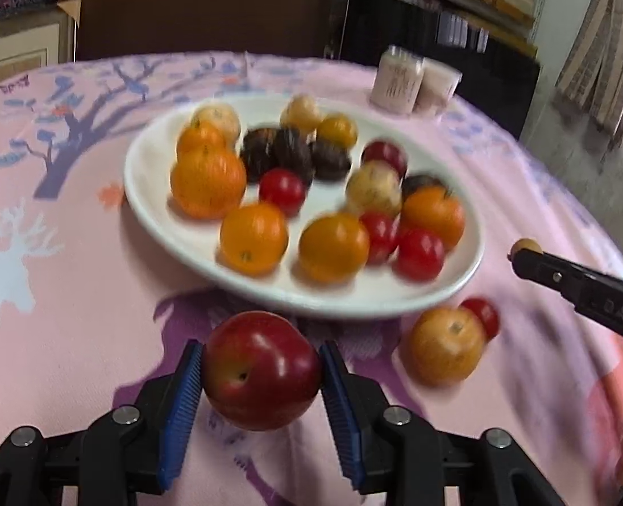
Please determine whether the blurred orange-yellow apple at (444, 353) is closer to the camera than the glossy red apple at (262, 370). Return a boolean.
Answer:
False
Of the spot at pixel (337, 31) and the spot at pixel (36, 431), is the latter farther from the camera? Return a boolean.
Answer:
False
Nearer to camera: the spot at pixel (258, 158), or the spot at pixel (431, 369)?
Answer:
The spot at pixel (431, 369).
